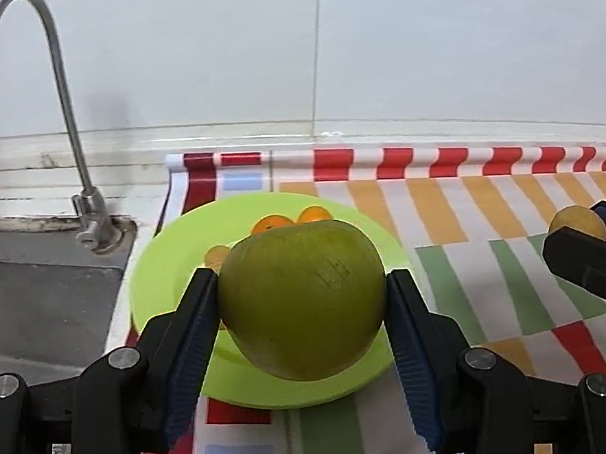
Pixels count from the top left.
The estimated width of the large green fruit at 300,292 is 4 cm.
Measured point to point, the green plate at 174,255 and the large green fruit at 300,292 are 25 cm apart.
